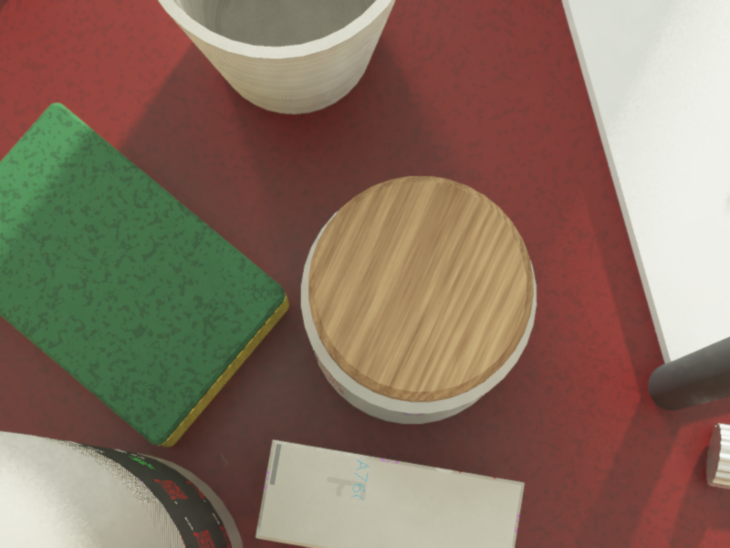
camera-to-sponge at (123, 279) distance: 48.5 centimeters.
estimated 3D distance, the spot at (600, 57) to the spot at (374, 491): 17.1 centimeters.
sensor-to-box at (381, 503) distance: 42.3 centimeters.
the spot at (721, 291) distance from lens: 50.5 centimeters.
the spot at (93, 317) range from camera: 48.3 centimeters.
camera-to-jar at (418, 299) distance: 42.0 centimeters.
